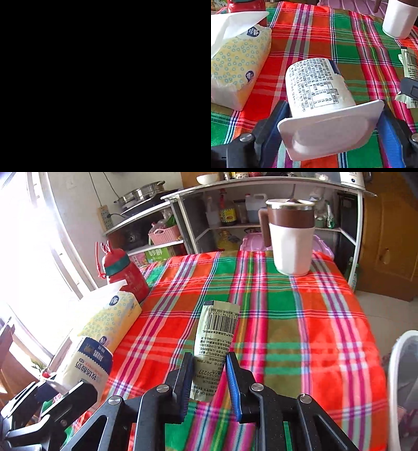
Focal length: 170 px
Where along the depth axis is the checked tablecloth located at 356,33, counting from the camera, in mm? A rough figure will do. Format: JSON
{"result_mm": 367}
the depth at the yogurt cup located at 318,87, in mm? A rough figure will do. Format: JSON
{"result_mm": 110}
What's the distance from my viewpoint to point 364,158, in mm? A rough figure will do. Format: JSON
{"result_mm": 184}
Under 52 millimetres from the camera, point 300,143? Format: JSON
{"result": false}
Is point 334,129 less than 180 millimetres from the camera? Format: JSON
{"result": true}
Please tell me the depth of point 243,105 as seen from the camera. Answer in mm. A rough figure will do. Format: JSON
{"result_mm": 209}
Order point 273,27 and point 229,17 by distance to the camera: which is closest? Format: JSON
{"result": "point 229,17"}
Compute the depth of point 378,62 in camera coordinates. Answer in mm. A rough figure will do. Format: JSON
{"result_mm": 301}
